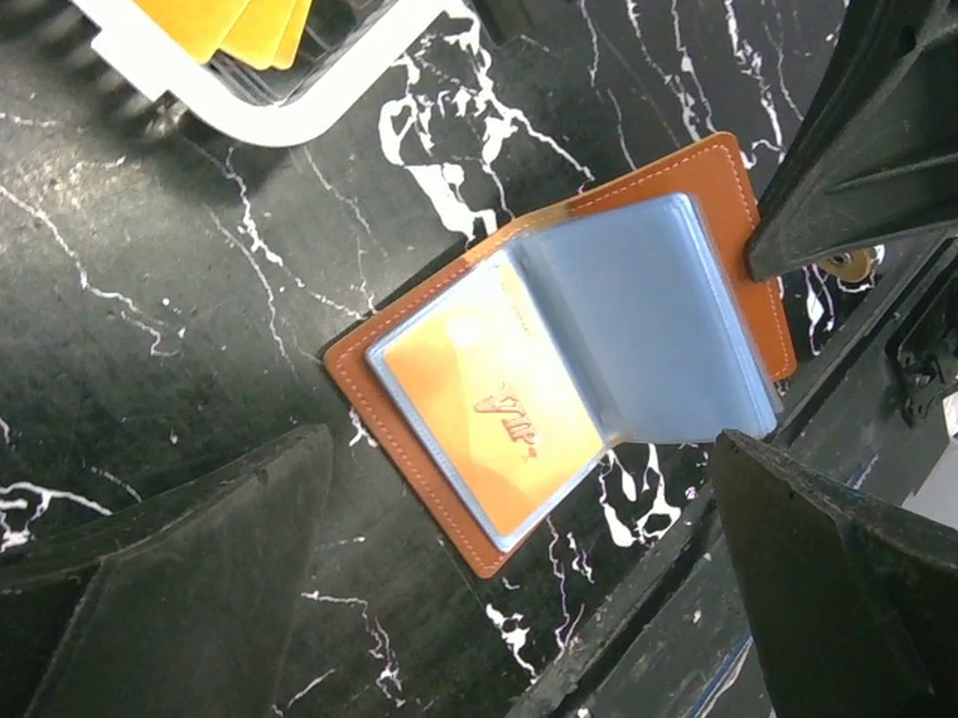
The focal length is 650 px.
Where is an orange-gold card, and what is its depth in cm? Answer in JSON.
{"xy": [467, 362], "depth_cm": 21.7}
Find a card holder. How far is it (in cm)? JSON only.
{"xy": [701, 172], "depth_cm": 21.3}
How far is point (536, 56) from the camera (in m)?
0.24
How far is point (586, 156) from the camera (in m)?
0.26
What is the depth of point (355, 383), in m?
0.20
